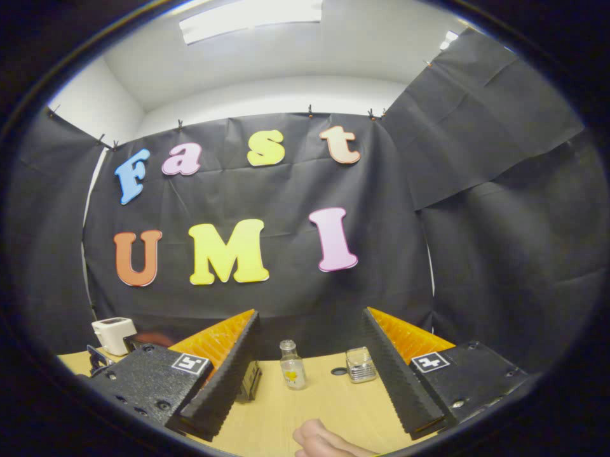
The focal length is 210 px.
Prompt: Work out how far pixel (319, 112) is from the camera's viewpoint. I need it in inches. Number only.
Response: 43.9

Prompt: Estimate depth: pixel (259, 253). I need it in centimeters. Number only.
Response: 85.2

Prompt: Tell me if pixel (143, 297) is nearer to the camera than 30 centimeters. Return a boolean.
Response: False

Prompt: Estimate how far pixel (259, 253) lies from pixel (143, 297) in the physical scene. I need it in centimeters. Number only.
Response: 64.0

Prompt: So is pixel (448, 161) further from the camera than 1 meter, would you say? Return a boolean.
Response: False

